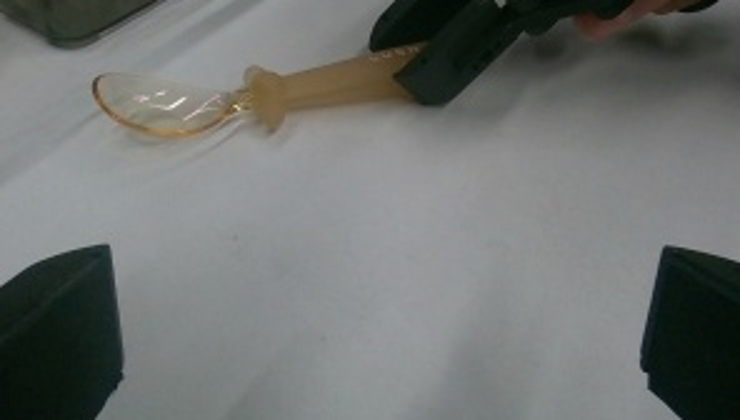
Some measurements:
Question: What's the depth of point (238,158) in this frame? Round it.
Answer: 18 centimeters.

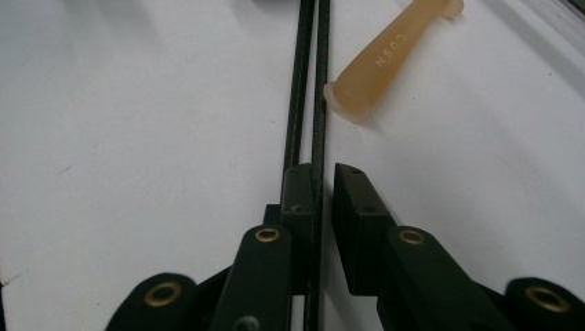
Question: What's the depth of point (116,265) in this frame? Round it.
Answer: 11 centimeters.

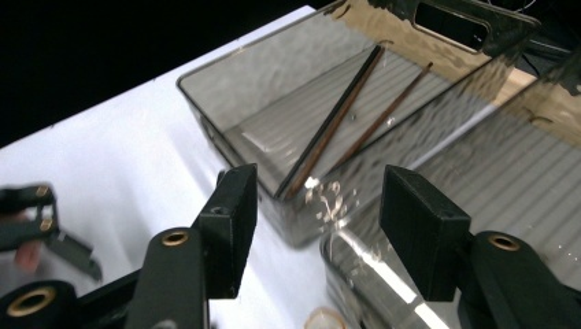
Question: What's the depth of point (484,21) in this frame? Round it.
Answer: 27 centimeters.

